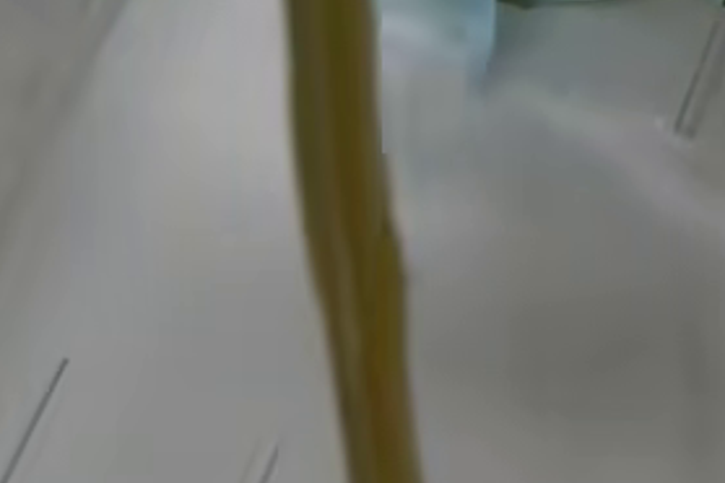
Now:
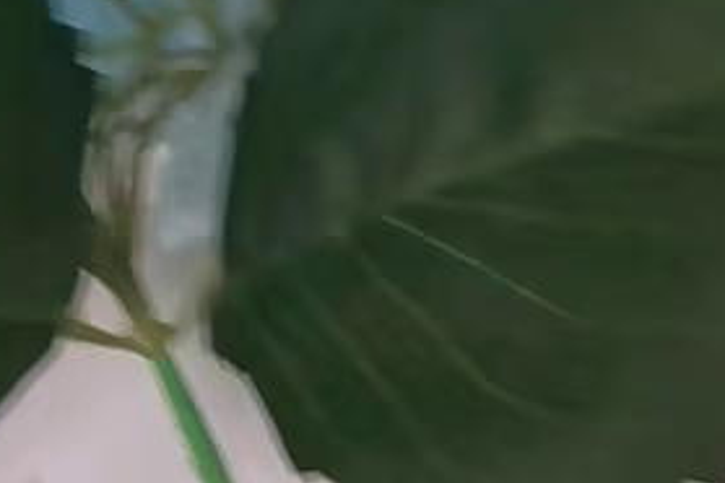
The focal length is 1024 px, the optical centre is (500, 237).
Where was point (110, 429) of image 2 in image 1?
[128, 293]
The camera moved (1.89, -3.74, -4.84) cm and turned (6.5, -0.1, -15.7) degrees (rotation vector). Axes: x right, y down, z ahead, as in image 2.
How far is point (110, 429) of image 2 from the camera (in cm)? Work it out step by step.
In image 1: (128, 293)
Lens distortion: small
With the camera's turn undone = (128, 293) rotated by (-6.5, 0.1, 15.7) degrees = (110, 305)
Disparity in y = 305 - 429 = -124 px
Pixels from centre = 305 - 237 = 68 px
Depth = (focal length · move down - pixels from centre · move ahead) / disparity = (1024 · (-3.74) - 68 · (-4.84)) / (-124) = (-3829.76 - (-329.12)) / (-124) = -3500.64 / (-124) = 28.2 cm
